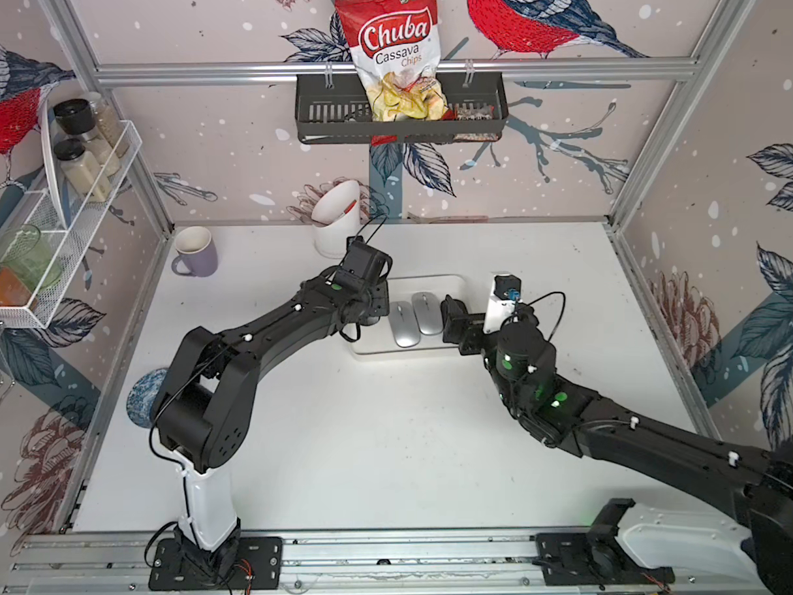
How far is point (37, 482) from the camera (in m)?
0.80
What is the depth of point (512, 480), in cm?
82.7
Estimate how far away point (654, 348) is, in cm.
99.9
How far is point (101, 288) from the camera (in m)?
1.00
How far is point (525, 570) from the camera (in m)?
0.74
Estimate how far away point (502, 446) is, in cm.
86.3
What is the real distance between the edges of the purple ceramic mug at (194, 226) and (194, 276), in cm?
11.5
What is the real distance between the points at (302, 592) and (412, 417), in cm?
32.9
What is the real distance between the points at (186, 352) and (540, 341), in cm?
42.2
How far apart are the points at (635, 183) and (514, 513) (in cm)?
82.3
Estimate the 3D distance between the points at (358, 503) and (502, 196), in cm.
80.9
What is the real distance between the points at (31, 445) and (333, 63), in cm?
87.2
